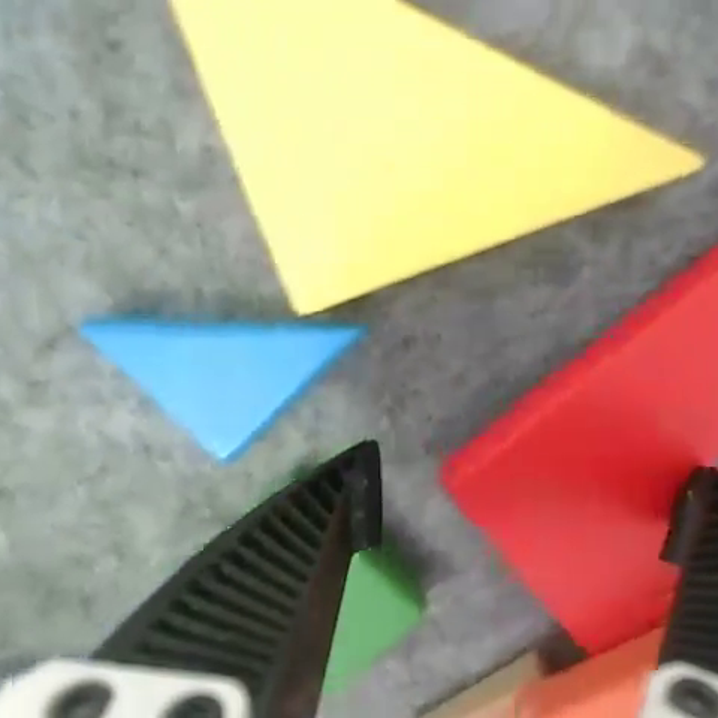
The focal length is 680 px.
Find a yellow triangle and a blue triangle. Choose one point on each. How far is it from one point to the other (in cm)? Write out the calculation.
Yellow triangle: at (406, 135), depth ≈ 10.6 cm
Blue triangle: at (217, 367), depth ≈ 11.3 cm
Gap across the image ≈ 4.8 cm
Depth gap = 11.3 − 10.6 = 0.7 cm
Distance = √(gap across the image² + depth gap²) = √(4.8² + 0.7²) = 4.9 cm
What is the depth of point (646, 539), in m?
0.12
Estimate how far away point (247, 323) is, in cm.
11.6
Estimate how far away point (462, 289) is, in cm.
11.7
